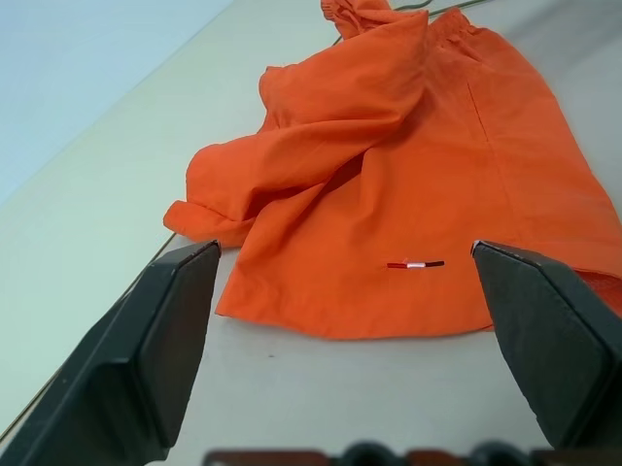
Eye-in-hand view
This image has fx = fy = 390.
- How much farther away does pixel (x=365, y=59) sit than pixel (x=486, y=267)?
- Around 0.214 metres deeper.
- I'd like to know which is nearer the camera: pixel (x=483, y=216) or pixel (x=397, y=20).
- Should be pixel (x=483, y=216).
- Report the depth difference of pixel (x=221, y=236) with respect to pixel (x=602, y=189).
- 0.083 metres, approximately.
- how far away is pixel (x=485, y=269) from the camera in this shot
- Maybe 0.099 metres.
